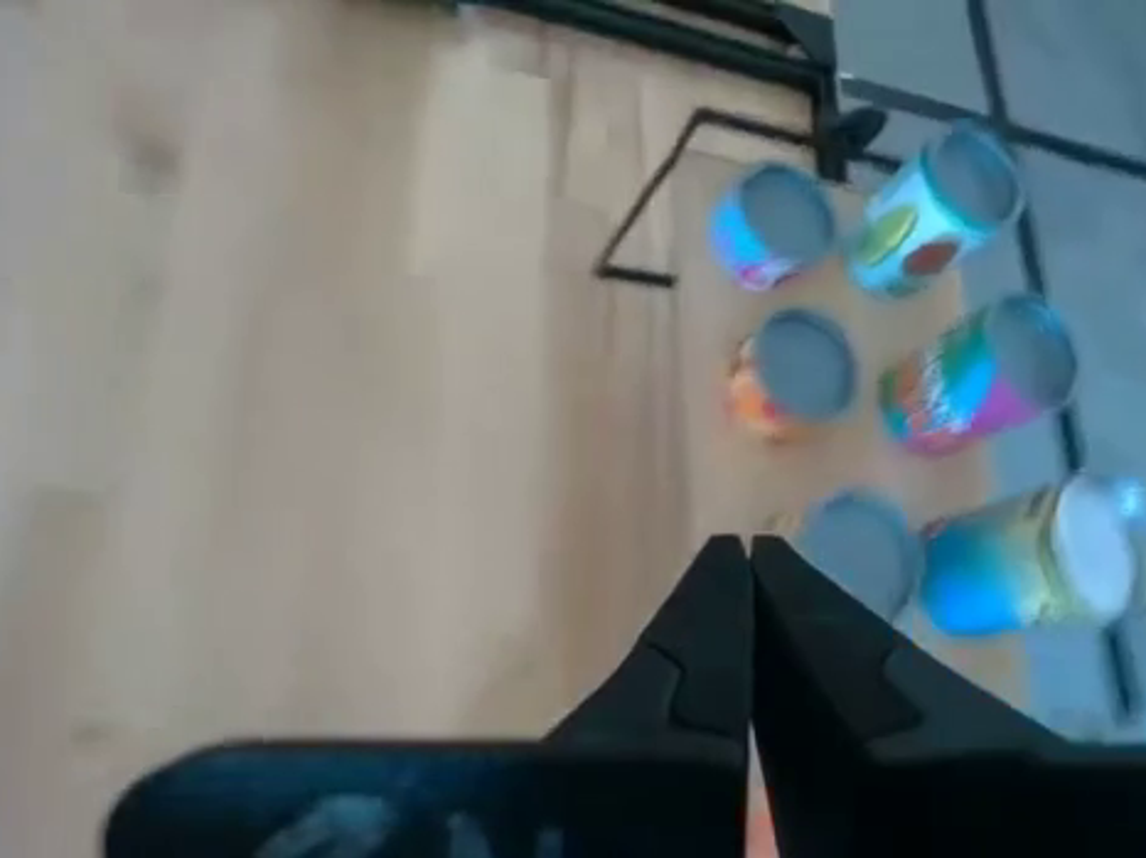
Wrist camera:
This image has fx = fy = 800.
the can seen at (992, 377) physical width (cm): 5.7
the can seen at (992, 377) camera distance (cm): 38.9
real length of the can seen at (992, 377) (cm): 10.5
